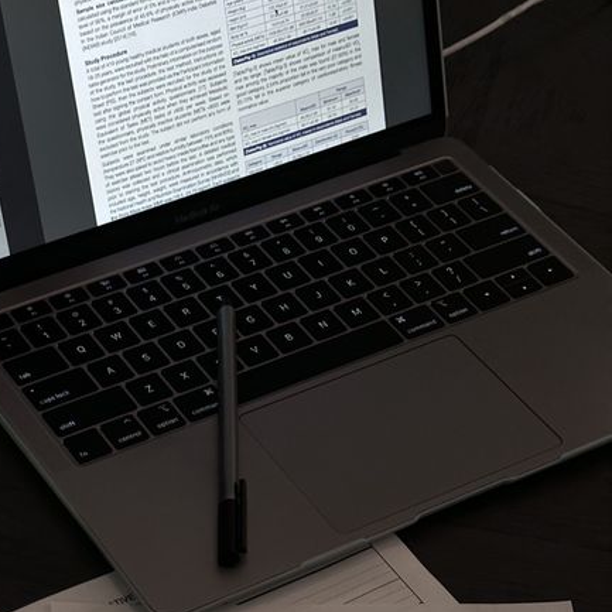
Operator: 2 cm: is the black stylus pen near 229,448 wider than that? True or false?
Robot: False
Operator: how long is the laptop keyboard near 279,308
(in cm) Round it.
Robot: 25 cm
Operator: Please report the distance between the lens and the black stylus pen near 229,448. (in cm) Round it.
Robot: 103 cm
